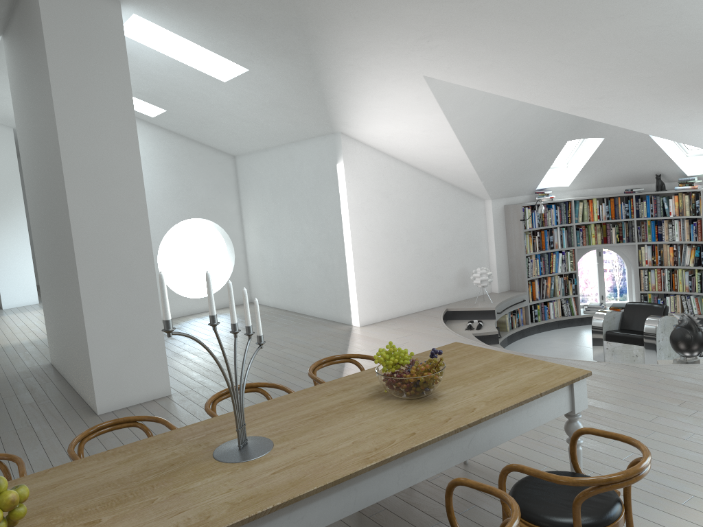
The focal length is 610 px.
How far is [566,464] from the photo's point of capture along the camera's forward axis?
153 inches

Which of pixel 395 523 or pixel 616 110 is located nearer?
pixel 395 523

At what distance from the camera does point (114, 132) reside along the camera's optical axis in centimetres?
573

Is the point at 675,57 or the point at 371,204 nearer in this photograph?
the point at 675,57

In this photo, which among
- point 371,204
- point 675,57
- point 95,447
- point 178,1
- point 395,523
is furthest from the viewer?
point 371,204

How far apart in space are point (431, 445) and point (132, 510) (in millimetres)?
1222

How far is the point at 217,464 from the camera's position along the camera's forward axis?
254 centimetres

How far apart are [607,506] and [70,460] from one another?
3.98 m

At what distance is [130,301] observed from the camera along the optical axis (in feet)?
19.2

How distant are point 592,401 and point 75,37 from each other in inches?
215

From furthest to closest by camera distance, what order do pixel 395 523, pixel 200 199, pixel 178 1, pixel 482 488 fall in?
pixel 200 199
pixel 178 1
pixel 395 523
pixel 482 488

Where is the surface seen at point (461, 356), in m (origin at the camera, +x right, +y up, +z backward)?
(0.67, -0.68, -3.72)

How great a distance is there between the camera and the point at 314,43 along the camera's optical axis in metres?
5.62

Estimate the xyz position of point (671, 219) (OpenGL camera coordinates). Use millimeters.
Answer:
(4977, 404, -9458)

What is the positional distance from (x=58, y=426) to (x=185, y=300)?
4.82 metres

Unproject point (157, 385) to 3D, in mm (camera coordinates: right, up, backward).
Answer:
(-1918, -1393, -6019)

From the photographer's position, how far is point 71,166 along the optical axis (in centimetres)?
552

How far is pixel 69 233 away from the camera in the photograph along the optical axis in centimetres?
563

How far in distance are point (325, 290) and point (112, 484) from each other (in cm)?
640

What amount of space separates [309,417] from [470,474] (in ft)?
4.81

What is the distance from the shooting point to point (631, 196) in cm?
972

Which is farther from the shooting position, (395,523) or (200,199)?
(200,199)

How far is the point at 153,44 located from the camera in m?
6.70
